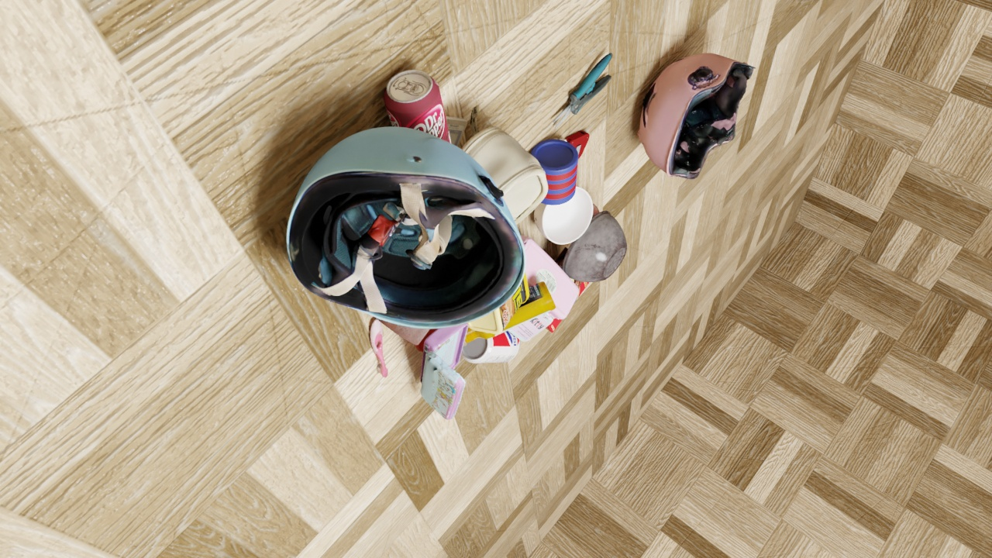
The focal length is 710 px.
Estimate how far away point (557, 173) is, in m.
1.114
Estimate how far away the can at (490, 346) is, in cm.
131.2
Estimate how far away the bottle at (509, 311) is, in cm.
121.7
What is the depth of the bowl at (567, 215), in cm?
124.2
